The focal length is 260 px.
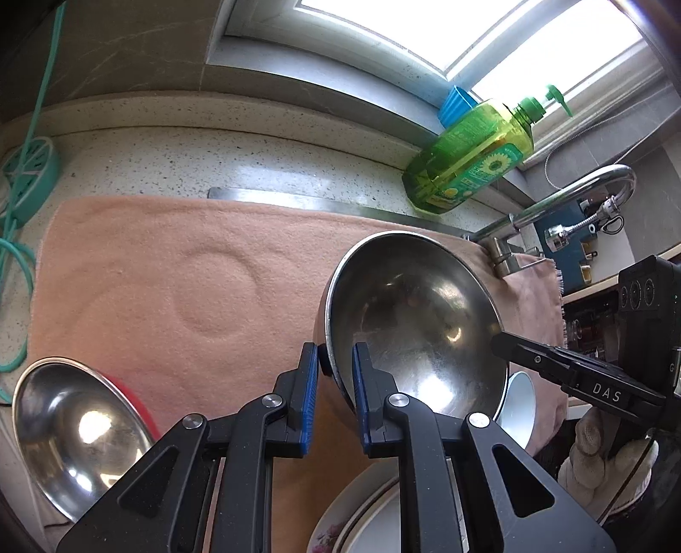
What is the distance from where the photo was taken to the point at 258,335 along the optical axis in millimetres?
181

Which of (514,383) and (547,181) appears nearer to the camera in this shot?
(514,383)

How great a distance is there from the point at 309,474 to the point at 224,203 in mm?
231

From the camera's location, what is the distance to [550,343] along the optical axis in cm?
43.5

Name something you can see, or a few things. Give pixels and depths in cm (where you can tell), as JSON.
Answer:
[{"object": "speckled stone counter", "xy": [212, 161], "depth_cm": 24.2}, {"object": "smaller steel bowl", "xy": [76, 430]}, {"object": "peach fleece towel", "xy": [170, 277], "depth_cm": 16.2}, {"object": "large steel bowl", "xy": [417, 323], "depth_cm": 18.1}]

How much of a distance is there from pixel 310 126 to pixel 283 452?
330 mm

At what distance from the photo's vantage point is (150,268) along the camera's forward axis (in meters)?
0.156

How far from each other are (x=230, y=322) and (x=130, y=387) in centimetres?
9.1

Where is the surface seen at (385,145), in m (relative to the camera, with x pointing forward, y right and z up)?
(0.334, 0.071, 0.197)

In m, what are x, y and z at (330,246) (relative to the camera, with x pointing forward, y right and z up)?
(0.237, -0.005, 0.033)

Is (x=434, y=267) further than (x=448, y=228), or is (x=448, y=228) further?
(x=448, y=228)

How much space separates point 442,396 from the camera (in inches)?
6.38

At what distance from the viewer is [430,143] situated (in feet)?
1.129

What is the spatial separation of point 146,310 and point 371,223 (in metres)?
0.226

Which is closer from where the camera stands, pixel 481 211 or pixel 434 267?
pixel 434 267

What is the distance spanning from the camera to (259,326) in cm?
18.3

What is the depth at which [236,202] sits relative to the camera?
20.7 centimetres

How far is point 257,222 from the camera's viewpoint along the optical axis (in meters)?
0.210
